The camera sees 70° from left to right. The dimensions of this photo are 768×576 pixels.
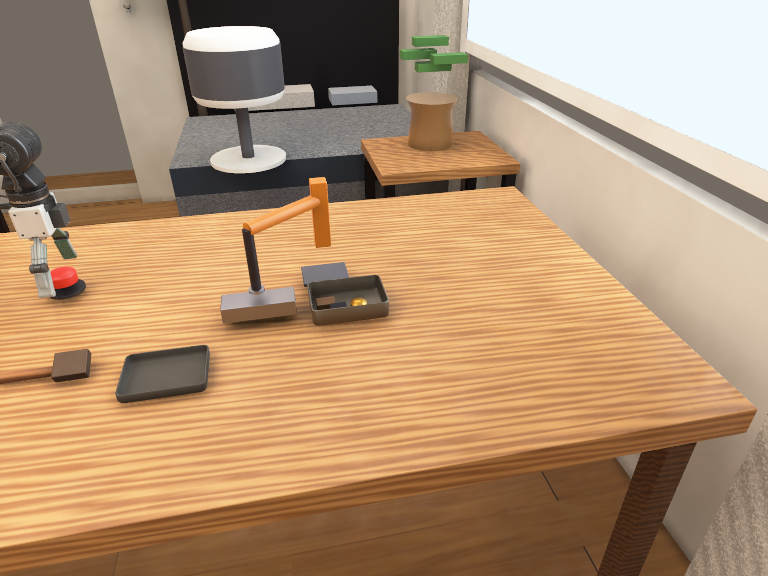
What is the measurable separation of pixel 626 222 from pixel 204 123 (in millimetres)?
2050

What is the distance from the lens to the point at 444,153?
2.089 metres

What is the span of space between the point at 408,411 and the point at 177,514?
0.330 m

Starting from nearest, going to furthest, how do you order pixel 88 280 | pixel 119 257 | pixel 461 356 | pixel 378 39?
pixel 461 356
pixel 88 280
pixel 119 257
pixel 378 39

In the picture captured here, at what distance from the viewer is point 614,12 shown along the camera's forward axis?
1.331 metres

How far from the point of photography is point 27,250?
4.006ft

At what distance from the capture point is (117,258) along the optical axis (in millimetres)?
1187

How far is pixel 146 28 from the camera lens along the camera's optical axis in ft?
9.415

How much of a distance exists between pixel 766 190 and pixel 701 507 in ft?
2.634

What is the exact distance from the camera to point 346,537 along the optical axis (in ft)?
4.792

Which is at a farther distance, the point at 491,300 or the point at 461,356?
the point at 491,300

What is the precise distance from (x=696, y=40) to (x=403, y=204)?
719 mm

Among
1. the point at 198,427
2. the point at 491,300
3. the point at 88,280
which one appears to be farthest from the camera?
the point at 88,280

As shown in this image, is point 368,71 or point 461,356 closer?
point 461,356

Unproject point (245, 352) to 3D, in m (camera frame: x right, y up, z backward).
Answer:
(-0.232, -0.108, -0.911)

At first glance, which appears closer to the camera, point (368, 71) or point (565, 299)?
point (565, 299)

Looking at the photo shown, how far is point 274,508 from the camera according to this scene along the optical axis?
684 mm

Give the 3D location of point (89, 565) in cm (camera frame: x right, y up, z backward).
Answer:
(-75.8, -71.4, -140.0)

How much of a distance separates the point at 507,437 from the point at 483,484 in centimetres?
93.4

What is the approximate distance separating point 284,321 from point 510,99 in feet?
4.991

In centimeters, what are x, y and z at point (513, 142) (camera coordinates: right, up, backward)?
(50.5, 56.7, -212.0)

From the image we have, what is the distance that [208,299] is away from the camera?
104.8 cm

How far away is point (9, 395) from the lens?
829 millimetres
